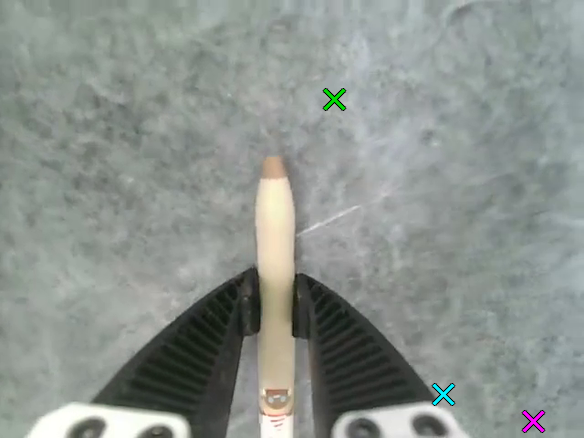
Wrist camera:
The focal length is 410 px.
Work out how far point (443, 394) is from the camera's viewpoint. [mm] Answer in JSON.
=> {"result_mm": 157}
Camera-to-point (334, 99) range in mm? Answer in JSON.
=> {"result_mm": 126}
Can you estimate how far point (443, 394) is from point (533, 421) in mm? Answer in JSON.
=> {"result_mm": 42}
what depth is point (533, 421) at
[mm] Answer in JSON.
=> {"result_mm": 164}
